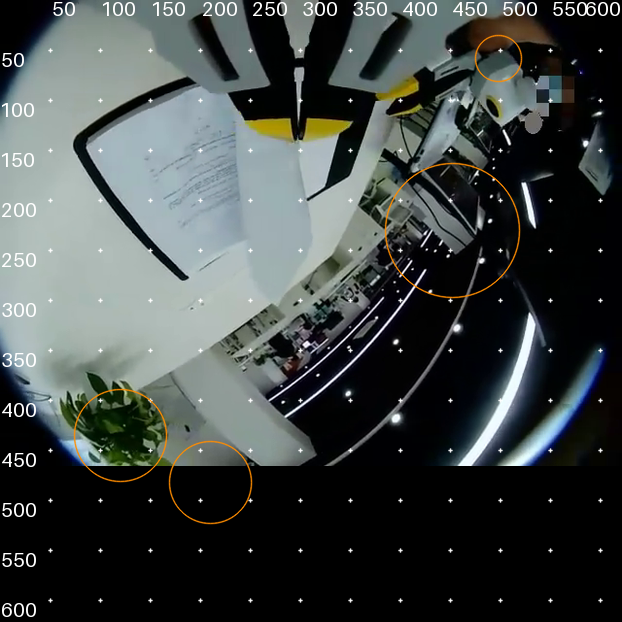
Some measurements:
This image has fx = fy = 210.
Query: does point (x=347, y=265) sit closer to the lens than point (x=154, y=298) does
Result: nope
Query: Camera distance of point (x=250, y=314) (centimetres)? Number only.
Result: 92.0
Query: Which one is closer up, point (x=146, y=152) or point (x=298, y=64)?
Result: point (x=146, y=152)
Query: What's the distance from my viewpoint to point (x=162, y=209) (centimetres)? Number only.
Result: 20.0
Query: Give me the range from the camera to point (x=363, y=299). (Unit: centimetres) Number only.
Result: 569.9
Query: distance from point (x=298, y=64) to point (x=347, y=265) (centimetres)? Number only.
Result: 267.9
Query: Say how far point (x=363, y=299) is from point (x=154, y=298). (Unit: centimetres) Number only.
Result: 612.4
